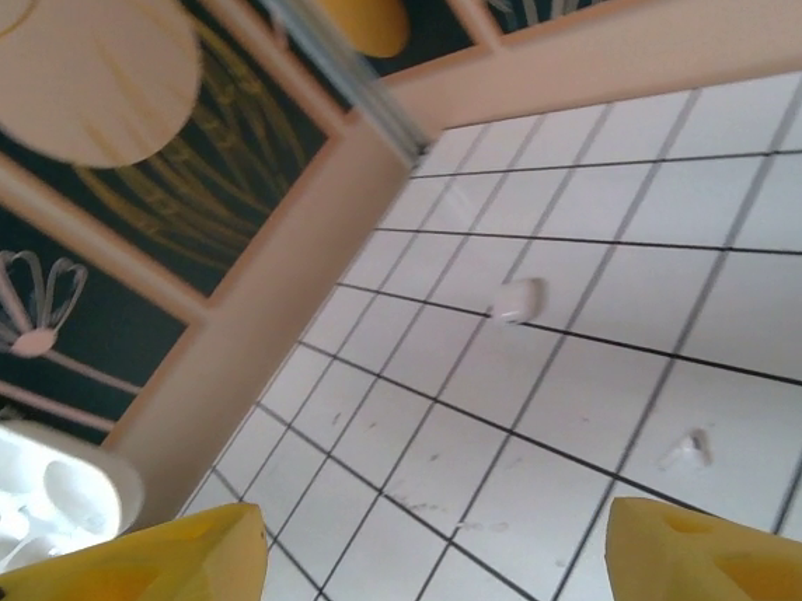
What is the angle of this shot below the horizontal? 33°
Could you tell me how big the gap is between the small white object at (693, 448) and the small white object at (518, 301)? 0.186 m
